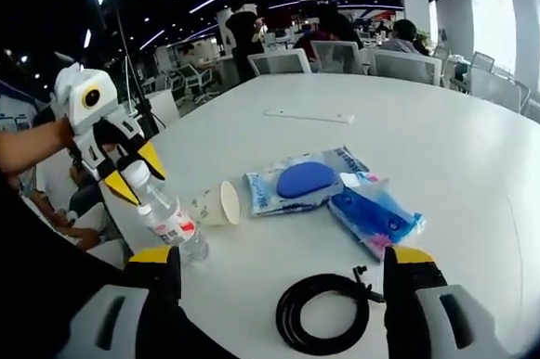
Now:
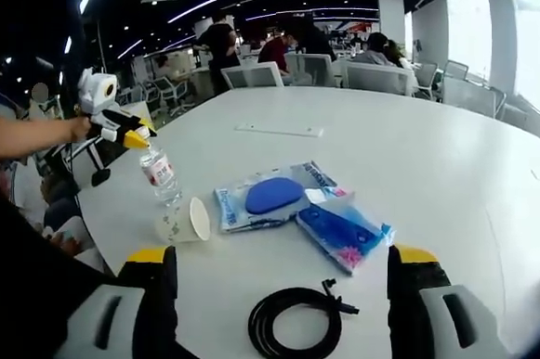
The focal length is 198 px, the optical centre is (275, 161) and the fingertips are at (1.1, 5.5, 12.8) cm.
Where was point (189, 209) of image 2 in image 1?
[220, 193]
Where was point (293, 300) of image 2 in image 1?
[322, 286]
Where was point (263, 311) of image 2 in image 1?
[291, 298]
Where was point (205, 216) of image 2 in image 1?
[236, 200]
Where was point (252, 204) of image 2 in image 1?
[283, 188]
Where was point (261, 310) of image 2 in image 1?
[289, 297]
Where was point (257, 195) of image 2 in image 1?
[289, 179]
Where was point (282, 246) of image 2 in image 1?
[313, 231]
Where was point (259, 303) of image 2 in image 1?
[288, 290]
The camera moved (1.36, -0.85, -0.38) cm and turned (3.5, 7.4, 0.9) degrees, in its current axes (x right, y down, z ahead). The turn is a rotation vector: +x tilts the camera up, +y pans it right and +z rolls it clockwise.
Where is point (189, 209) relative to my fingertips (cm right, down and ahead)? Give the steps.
Same point in image 1: (220, 193)
Lens distortion: small
With the camera's turn undone = (220, 193) rotated by (-3.5, -7.4, -0.9) degrees = (191, 208)
Disparity in x = 191 - 189 = 2 px, too small to triangulate
Depth by eye ≈ 29.6 cm
Right of the camera ≈ -14.2 cm
Down from the camera ≈ 7.9 cm
Offset = (right, down, depth) - fingertips = (-14.2, 7.9, 29.6) - (1.1, 5.5, 12.8) = (-15.3, 2.4, 16.8) cm
Between the fingers? no
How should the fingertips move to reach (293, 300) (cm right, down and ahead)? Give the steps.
Same point in image 1: (322, 286)
Lens distortion: too large to triangulate
Depth by eye ≈ 21.0 cm
Right of the camera ≈ 2.3 cm
Down from the camera ≈ 18.0 cm
Offset = (right, down, depth) - fingertips = (2.3, 18.0, 21.0) - (1.1, 5.5, 12.8) = (1.2, 12.5, 8.2) cm
Between the fingers? no
